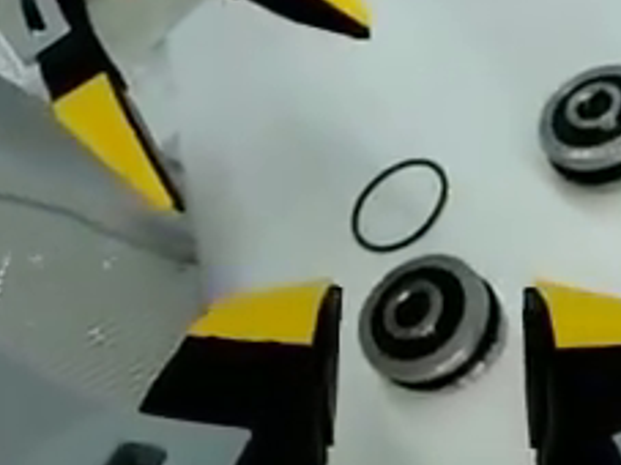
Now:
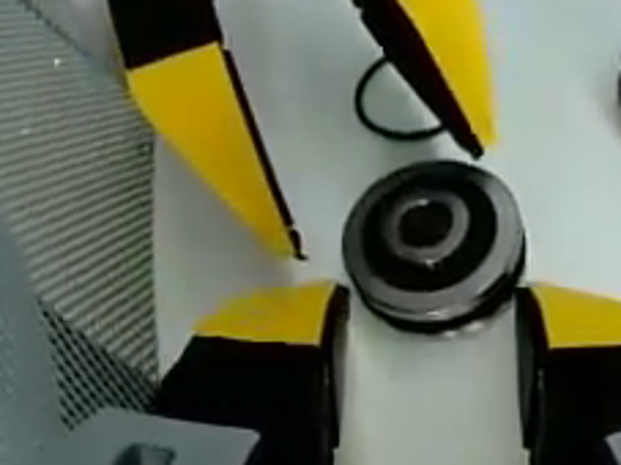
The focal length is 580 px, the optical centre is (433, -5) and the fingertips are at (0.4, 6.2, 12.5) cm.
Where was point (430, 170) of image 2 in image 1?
[411, 268]
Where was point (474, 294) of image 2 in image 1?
[455, 349]
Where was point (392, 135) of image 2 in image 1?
[382, 249]
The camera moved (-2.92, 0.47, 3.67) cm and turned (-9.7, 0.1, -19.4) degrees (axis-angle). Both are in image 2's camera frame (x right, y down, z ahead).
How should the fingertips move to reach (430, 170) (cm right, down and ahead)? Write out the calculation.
Same point in image 1: (411, 268)
Lens distortion: too large to triangulate
Depth ≈ 13.6 cm
Right of the camera ≈ -0.1 cm
Down from the camera ≈ 4.3 cm
Offset = (right, down, depth) - fingertips = (-0.1, 4.3, 13.6) - (0.4, 6.2, 12.5) = (-0.5, -1.9, 1.1) cm
Would the fingertips close on that exact spot? no
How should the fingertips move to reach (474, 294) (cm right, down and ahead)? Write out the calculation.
Same point in image 1: (455, 349)
Lens distortion: too large to triangulate
Depth ≈ 10.8 cm
Right of the camera ≈ 0.8 cm
Down from the camera ≈ 6.2 cm
Offset = (right, down, depth) - fingertips = (0.8, 6.2, 10.8) - (0.4, 6.2, 12.5) = (0.4, 0.0, -1.7) cm
Would the fingertips close on that exact spot? yes
